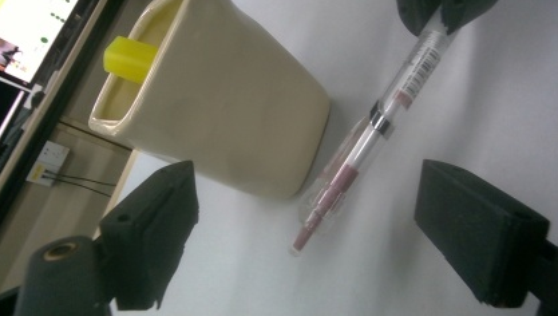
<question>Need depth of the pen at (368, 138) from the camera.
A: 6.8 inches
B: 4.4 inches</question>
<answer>B</answer>
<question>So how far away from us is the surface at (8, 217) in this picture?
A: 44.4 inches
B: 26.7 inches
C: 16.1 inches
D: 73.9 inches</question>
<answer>A</answer>
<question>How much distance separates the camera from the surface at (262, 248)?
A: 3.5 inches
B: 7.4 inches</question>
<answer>B</answer>
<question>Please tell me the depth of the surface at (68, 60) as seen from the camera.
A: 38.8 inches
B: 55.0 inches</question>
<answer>A</answer>
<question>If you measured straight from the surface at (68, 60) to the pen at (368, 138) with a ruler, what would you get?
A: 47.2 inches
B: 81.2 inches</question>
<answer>A</answer>
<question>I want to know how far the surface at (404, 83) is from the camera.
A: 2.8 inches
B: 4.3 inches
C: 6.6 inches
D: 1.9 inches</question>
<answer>B</answer>
